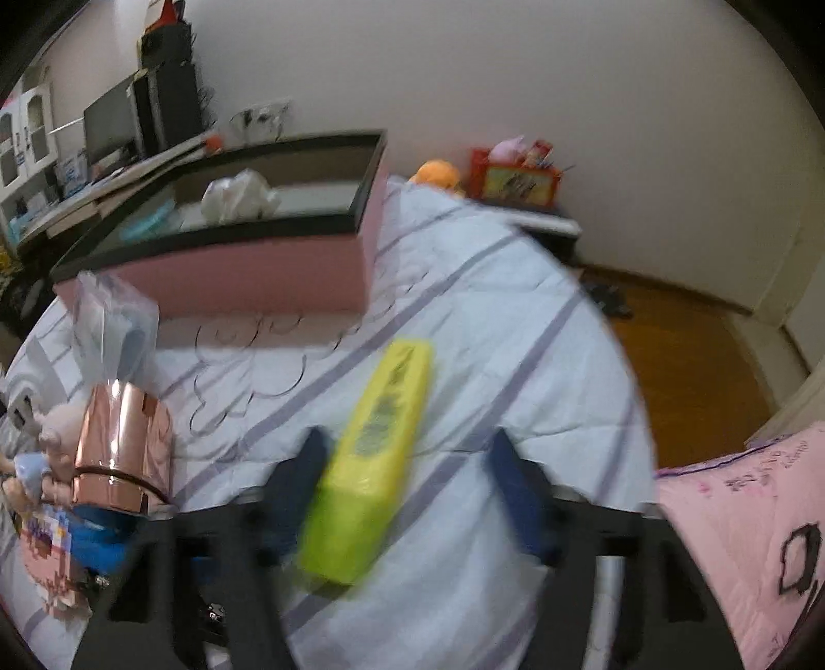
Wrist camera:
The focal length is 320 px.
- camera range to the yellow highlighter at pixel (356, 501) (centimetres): 9.0
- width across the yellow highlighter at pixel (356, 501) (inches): 1.0
